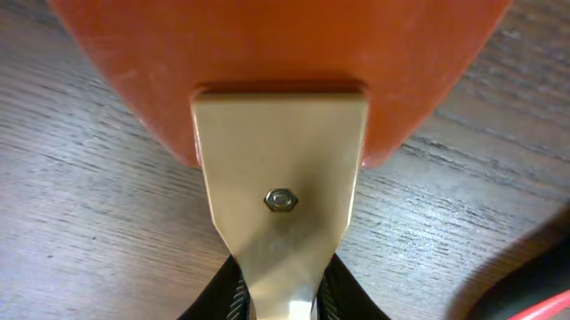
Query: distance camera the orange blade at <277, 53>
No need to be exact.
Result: 6 cm
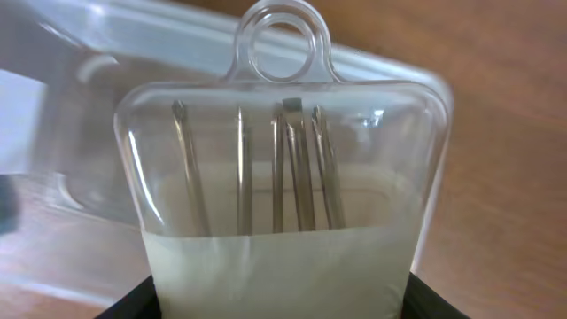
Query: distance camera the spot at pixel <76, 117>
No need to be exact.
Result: 27 cm
